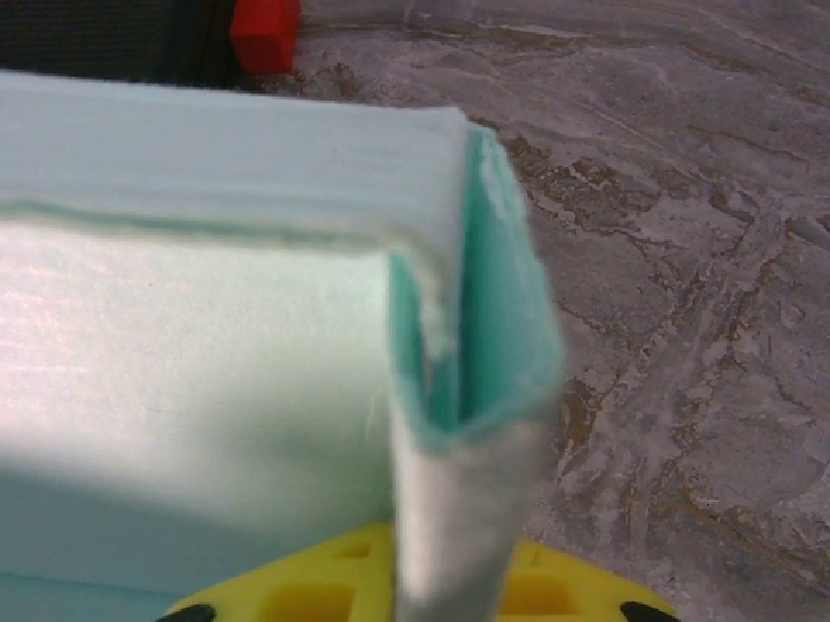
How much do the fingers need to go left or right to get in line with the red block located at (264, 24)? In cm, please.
8.6 cm to the left.
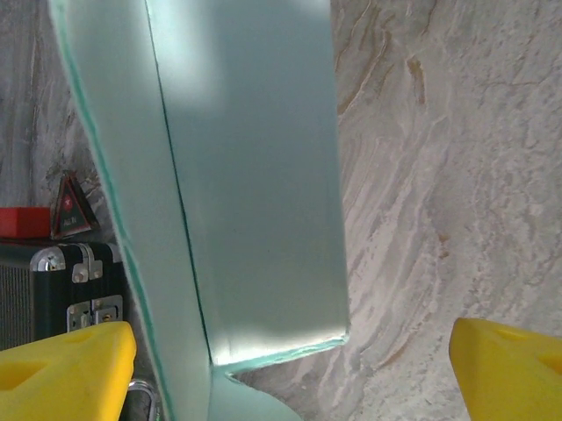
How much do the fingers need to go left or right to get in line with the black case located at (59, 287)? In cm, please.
15.5 cm to the left.
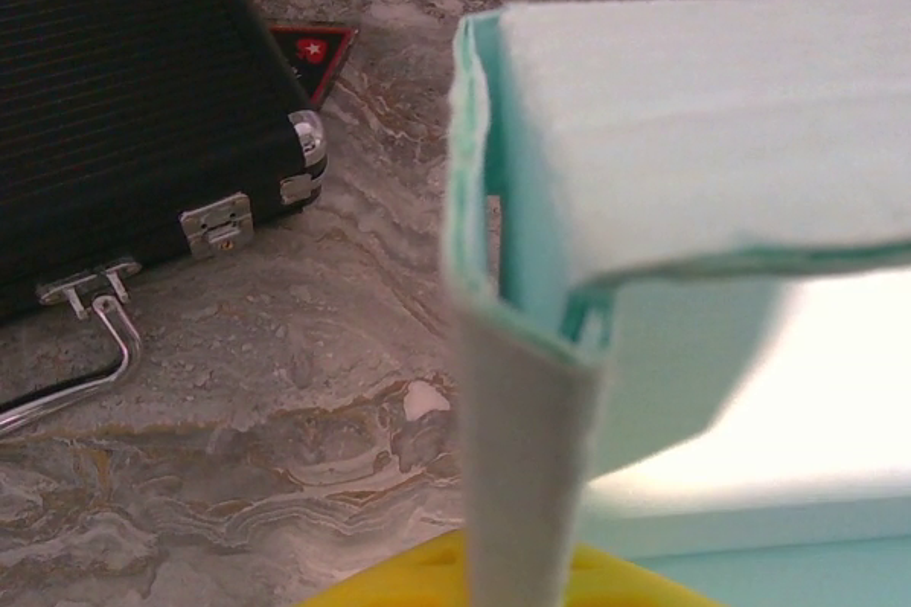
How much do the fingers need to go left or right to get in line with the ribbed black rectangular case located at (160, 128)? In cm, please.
12.3 cm to the left.
